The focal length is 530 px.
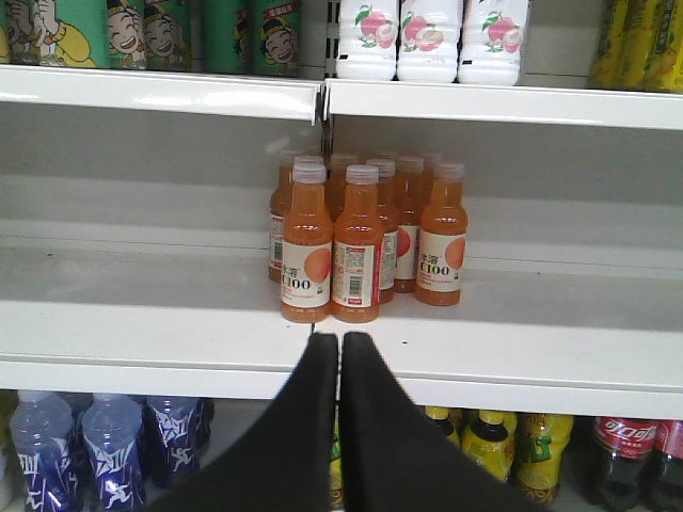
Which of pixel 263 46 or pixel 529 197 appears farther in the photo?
pixel 529 197

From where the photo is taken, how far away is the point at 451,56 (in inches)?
21.63

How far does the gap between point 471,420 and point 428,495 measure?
2.219ft

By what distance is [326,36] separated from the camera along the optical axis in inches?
30.54

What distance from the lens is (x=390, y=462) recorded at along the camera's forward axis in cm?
6.9

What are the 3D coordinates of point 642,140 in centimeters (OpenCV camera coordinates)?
(47.2, -15.5, 82.5)

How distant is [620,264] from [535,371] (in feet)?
1.32

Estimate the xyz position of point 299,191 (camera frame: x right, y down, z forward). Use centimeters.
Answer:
(-4.7, -5.8, 63.1)

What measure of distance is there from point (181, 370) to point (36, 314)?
22.9cm

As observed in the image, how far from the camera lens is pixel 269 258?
2.612 feet

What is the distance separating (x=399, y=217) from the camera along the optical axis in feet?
2.42

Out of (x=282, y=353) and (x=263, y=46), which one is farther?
(x=263, y=46)

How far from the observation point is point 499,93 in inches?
18.29

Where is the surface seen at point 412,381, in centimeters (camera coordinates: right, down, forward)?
(7.8, 15.1, 56.3)

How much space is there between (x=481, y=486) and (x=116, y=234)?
89.8 cm

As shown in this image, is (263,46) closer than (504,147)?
Yes

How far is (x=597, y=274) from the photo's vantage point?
0.88 meters

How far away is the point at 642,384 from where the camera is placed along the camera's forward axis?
0.57 m

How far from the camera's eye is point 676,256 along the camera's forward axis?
880mm

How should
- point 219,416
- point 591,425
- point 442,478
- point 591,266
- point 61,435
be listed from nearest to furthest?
point 442,478 < point 61,435 < point 591,425 < point 591,266 < point 219,416

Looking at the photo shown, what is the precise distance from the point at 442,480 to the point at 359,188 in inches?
22.75

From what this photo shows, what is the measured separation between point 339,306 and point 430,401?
166 mm

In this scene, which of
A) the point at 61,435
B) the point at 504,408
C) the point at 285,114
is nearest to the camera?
the point at 285,114
